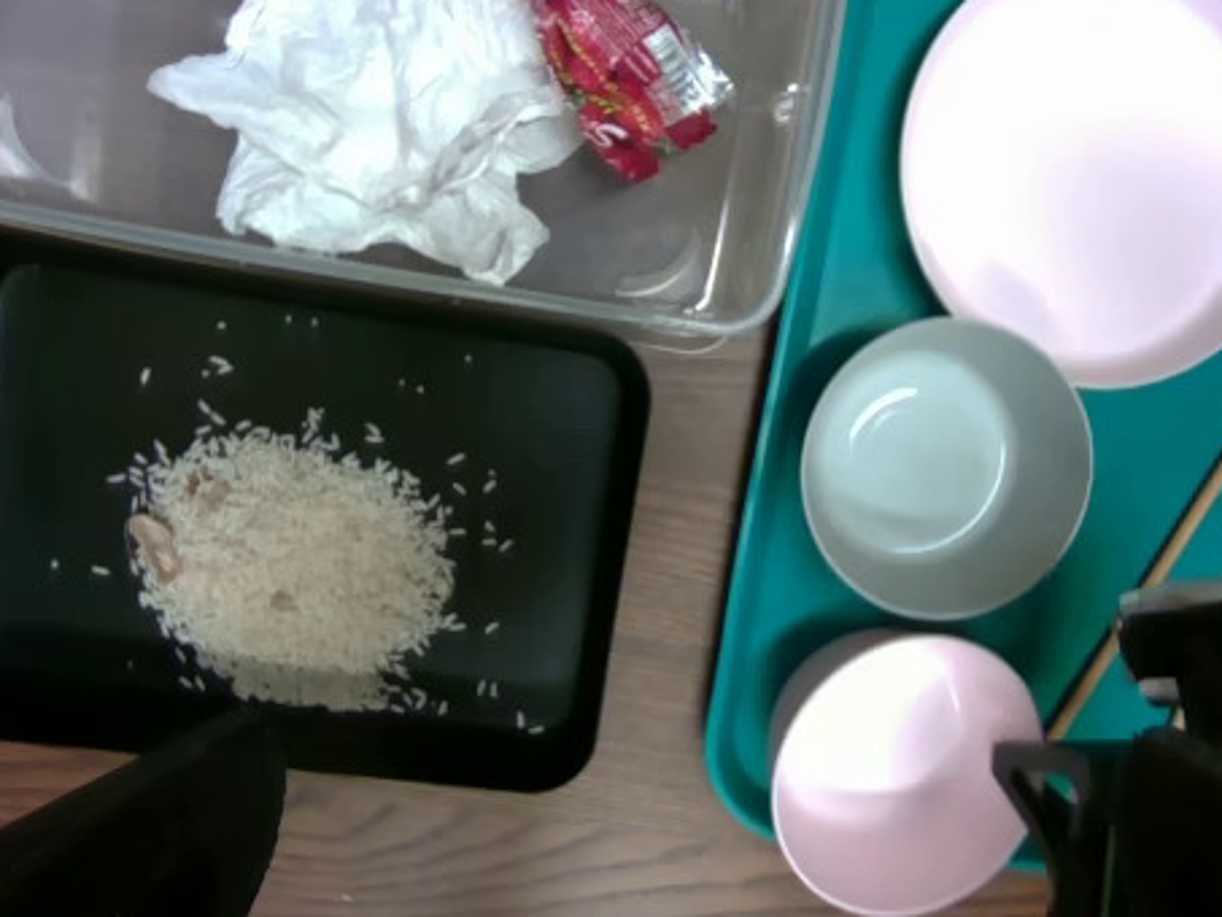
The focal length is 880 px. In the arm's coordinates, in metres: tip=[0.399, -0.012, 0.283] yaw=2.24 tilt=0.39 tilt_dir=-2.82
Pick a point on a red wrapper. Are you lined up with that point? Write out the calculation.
Red wrapper: at (643, 82)
Going straight down, the gripper lands at: (610, 471)
Offset right in the image ≈ 0.012 m
Offset up in the image ≈ 0.155 m
Image right, in the arm's axes = (cos(yaw), sin(yaw)) = (cos(2.24), sin(2.24)) = (-0.620, 0.784)
Image up, in the arm's axes = (-sin(yaw), cos(yaw)) = (-0.784, -0.620)
Move = offset right * image right + offset up * image up = 0.012 * (-0.620, 0.784) + 0.155 * (-0.784, -0.620) = (-0.129, -0.087) m
Target = tip + move = (0.399, -0.012) + (-0.129, -0.087) = (0.270, -0.099) m
Length of the move = sqrt((-0.129)^2 + (-0.087)^2) = 0.156 m
Lined up (within 0.02 m)? 0.156 >= 0.02, so no
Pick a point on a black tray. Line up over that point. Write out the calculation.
Black tray: at (14, 651)
Going straight down, the gripper lands at: (610, 471)
Offset right in the image ≈ -0.245 m
Offset up in the image ≈ -0.075 m
Image right, in the arm's axes = (cos(yaw), sin(yaw)) = (cos(2.24), sin(2.24)) = (-0.620, 0.784)
Image up, in the arm's axes = (-sin(yaw), cos(yaw)) = (-0.784, -0.620)
Move = offset right * image right + offset up * image up = -0.245 * (-0.620, 0.784) + (-0.075) * (-0.784, -0.620) = (0.211, -0.146) m
Target = tip + move = (0.399, -0.012) + (0.211, -0.146) = (0.610, -0.158) m
Length of the move = sqrt(0.211^2 + (-0.146)^2) = 0.257 m
Lined up before the move (within 0.02 m)? 0.257 >= 0.02, so no
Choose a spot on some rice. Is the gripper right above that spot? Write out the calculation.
Rice: at (303, 597)
Going straight down, the gripper lands at: (610, 471)
Offset right in the image ≈ -0.129 m
Offset up in the image ≈ -0.054 m
Image right, in the arm's axes = (cos(yaw), sin(yaw)) = (cos(2.24), sin(2.24)) = (-0.620, 0.784)
Image up, in the arm's axes = (-sin(yaw), cos(yaw)) = (-0.784, -0.620)
Move = offset right * image right + offset up * image up = -0.129 * (-0.620, 0.784) + (-0.054) * (-0.784, -0.620) = (0.122, -0.068) m
Target = tip + move = (0.399, -0.012) + (0.122, -0.068) = (0.521, -0.080) m
Length of the move = sqrt(0.122^2 + (-0.068)^2) = 0.140 m
Lined up (within 0.02 m)? 0.140 >= 0.02, so no
